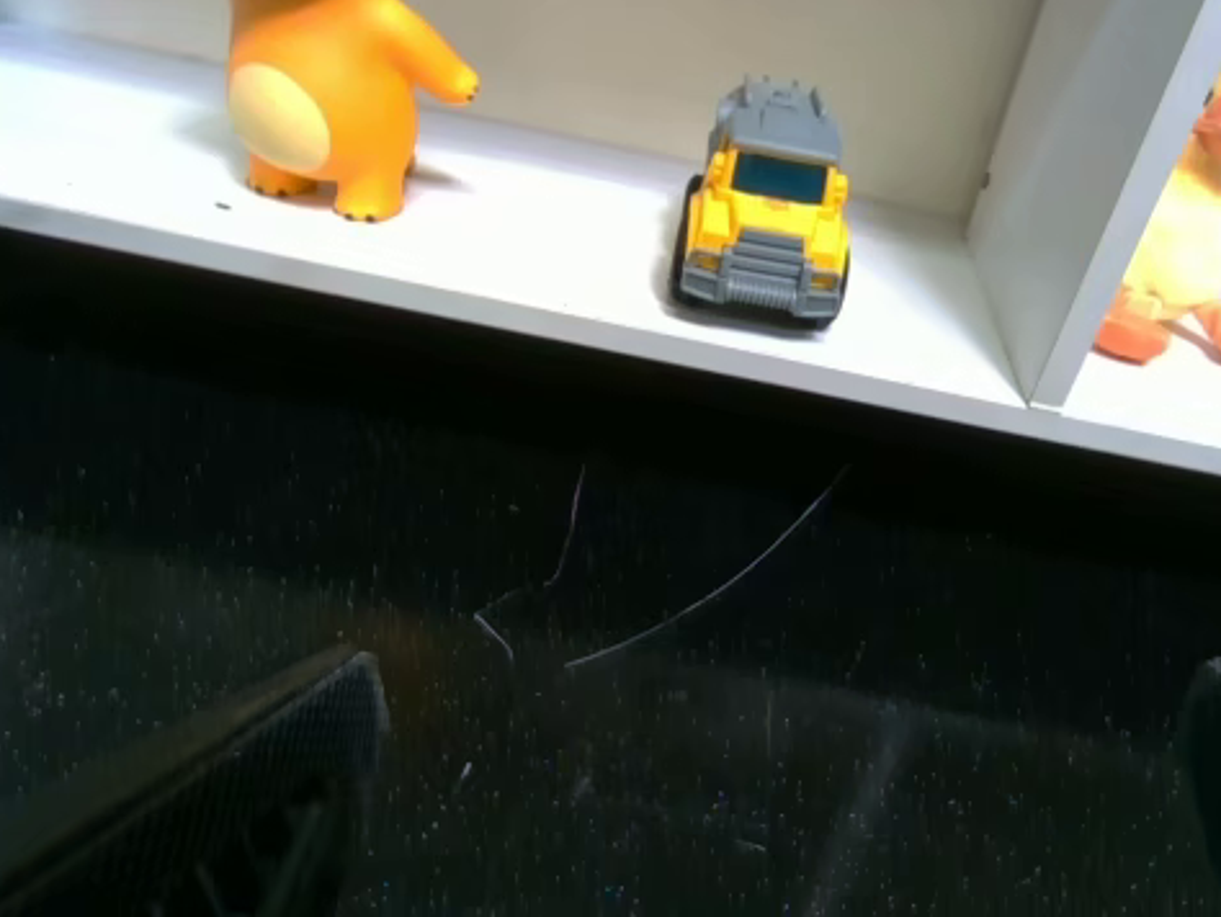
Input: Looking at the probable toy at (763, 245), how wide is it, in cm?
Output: roughly 5.6 centimetres
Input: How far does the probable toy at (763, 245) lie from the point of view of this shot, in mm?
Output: roughly 287 millimetres
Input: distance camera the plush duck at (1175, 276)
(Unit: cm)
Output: roughly 35.3 centimetres
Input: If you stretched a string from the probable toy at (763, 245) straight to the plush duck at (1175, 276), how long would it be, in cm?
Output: roughly 19.0 centimetres
